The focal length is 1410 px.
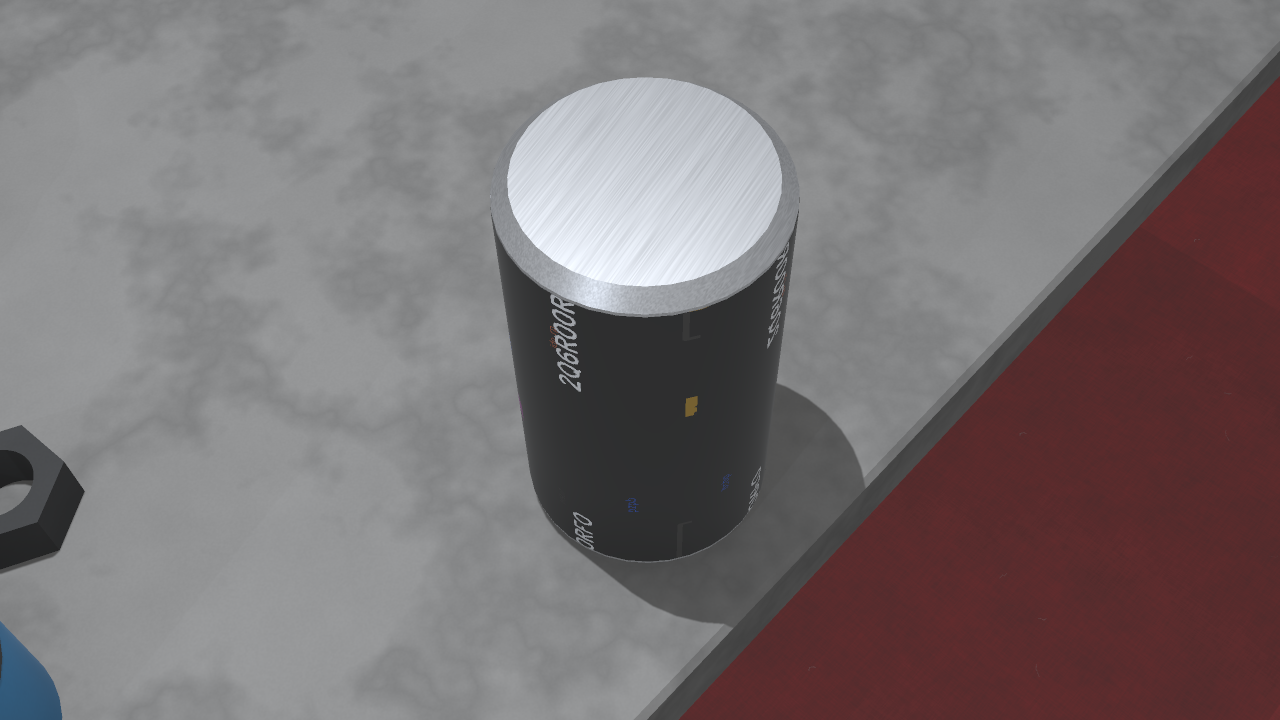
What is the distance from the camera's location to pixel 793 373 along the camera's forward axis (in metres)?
0.42

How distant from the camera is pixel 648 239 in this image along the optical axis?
0.29 meters

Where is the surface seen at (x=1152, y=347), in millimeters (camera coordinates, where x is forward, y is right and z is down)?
(1446, 524, -13)

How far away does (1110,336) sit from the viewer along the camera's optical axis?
145.4 cm

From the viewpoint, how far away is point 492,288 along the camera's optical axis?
0.43 metres

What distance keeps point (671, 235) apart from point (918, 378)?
0.490ft

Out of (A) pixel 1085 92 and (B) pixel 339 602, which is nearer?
(B) pixel 339 602

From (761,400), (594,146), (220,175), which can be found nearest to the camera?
(594,146)

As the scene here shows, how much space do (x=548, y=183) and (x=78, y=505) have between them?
0.605ft

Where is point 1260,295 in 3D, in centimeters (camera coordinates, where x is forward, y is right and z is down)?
(148.1, 65.0, -6.8)

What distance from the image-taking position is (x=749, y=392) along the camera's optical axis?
0.33 metres

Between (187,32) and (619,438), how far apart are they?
0.879 ft

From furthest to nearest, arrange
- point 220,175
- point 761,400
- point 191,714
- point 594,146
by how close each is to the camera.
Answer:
point 220,175 > point 191,714 > point 761,400 > point 594,146

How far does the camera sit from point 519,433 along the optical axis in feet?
1.33

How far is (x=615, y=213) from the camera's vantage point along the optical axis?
29.3 centimetres

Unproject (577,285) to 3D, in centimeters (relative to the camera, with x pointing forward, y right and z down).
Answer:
(28.5, -1.3, -1.5)

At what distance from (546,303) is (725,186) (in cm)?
4.5

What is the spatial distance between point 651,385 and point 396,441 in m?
0.12

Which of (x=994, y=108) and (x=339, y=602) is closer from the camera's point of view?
(x=339, y=602)

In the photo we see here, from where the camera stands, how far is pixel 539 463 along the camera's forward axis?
364 mm

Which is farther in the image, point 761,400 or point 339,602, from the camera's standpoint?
point 339,602

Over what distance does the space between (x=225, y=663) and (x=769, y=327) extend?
0.17m

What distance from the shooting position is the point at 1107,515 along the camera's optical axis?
4.396ft
